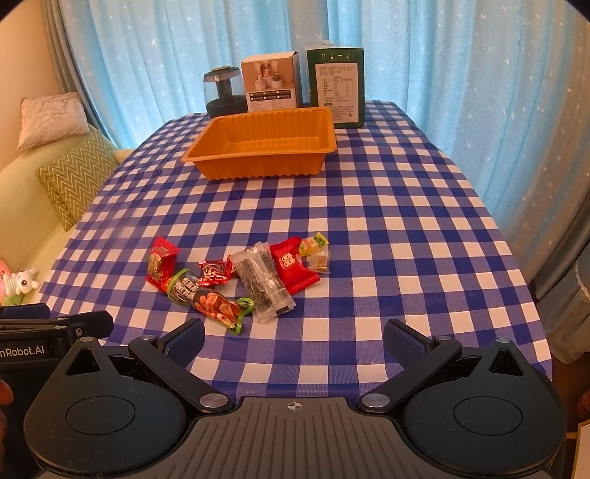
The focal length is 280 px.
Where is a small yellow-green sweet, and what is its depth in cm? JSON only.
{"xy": [313, 245], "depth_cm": 35.1}
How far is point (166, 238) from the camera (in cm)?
41.1
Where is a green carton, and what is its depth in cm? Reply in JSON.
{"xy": [336, 88], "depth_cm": 54.1}
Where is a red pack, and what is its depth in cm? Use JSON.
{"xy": [293, 269], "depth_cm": 31.6}
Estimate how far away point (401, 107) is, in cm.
79.1
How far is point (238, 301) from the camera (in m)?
0.303
